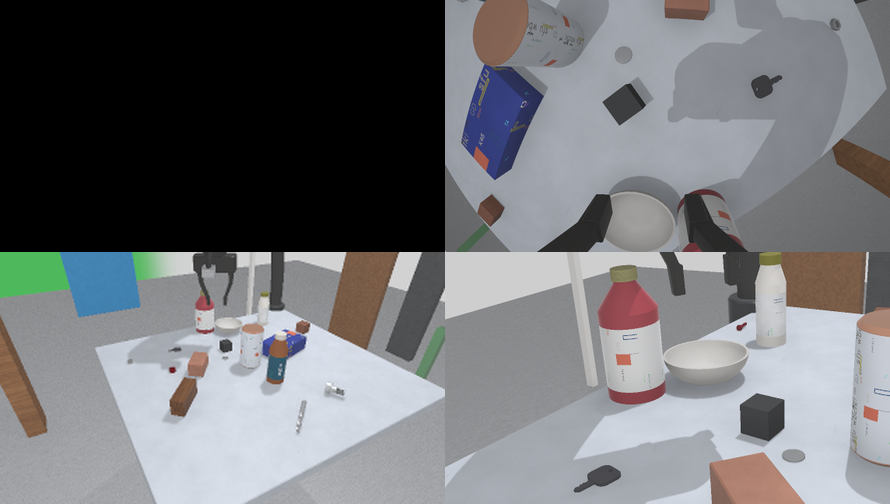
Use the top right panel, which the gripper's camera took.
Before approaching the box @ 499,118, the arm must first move 19.5 centimeters left and 3.8 centimeters up.
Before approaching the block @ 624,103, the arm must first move 3.0 centimeters left and 5.0 centimeters up.
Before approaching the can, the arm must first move 9.0 centimeters left and 11.2 centimeters up.
